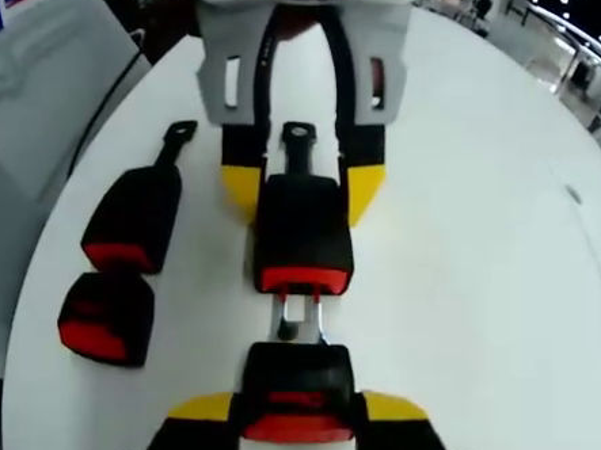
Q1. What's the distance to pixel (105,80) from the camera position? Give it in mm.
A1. 272mm.

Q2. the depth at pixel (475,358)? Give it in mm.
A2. 139mm.

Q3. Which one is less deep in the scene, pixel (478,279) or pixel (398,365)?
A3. Pixel (398,365).

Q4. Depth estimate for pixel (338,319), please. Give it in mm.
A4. 149mm.

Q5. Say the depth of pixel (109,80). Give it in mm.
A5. 280mm.

